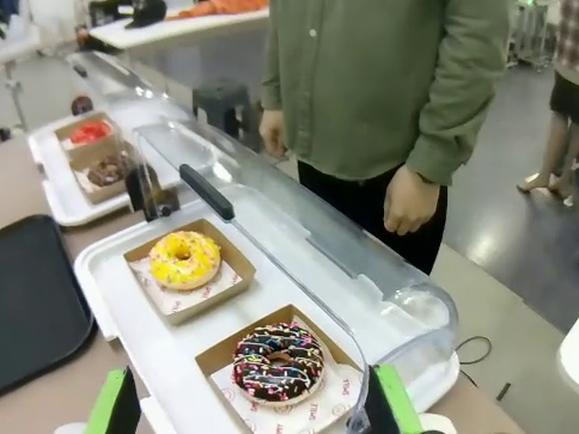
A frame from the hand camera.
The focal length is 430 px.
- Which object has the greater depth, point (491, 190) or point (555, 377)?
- Point (491, 190).
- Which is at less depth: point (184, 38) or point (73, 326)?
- Point (73, 326).
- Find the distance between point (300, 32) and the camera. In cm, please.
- 61.2 cm.
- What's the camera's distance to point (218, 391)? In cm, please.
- 42.5 cm.
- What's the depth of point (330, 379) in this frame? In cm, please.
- 42.7 cm.
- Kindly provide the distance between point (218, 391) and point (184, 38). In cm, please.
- 161.8 cm.
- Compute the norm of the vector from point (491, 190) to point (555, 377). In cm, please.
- 109.7 cm.
